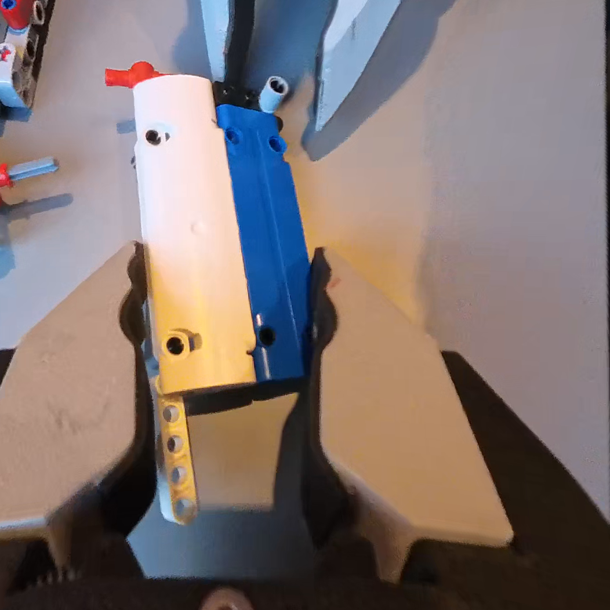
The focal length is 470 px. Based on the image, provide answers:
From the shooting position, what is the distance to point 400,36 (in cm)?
18.0

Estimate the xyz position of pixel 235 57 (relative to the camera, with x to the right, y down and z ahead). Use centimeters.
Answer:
(-2.4, -8.2, 14.9)

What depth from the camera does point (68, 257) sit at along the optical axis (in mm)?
145

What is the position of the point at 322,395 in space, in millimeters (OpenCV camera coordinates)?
(2, 16, 84)

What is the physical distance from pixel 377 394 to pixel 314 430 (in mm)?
15

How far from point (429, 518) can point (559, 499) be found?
0.064 feet

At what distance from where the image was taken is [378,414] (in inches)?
3.23

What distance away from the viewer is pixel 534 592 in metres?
0.06

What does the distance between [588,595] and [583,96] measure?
0.17 metres

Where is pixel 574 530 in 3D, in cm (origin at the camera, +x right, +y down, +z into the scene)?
(3.4, 3.0, 6.9)

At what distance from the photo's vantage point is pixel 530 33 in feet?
0.61

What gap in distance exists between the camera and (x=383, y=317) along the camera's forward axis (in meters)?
0.10

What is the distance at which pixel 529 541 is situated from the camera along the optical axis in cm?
6.7

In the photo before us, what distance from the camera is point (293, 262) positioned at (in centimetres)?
14.1

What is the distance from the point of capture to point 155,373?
0.14 metres
